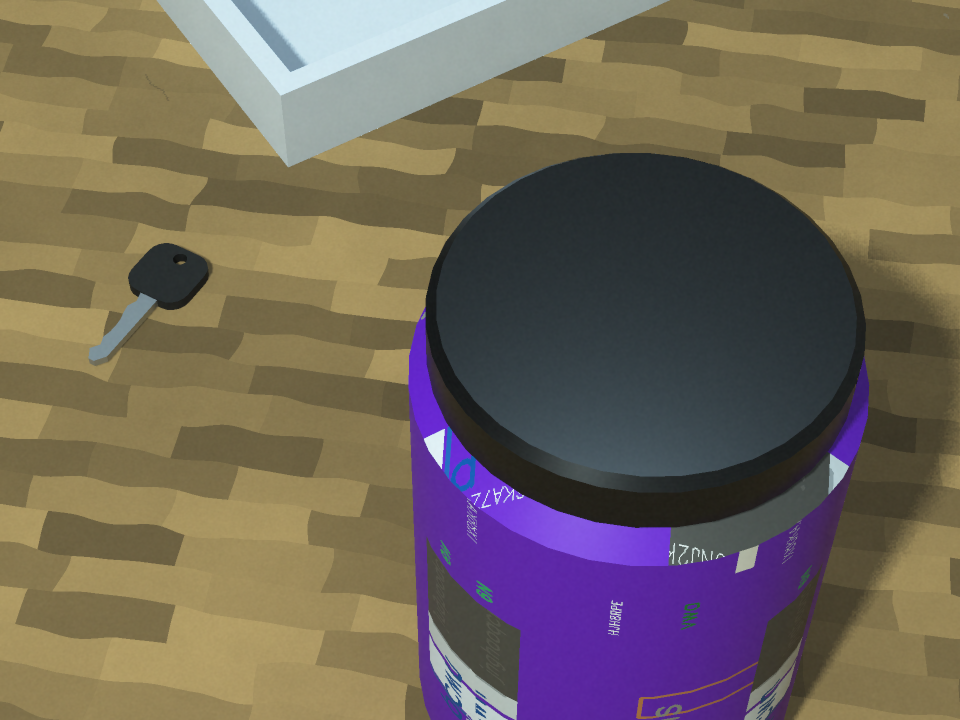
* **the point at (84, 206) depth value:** 55.7cm
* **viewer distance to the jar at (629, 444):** 33.4cm
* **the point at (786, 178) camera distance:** 56.5cm
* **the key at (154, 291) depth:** 53.3cm
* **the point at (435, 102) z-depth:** 58.4cm
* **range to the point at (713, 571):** 34.7cm
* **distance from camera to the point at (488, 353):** 34.7cm
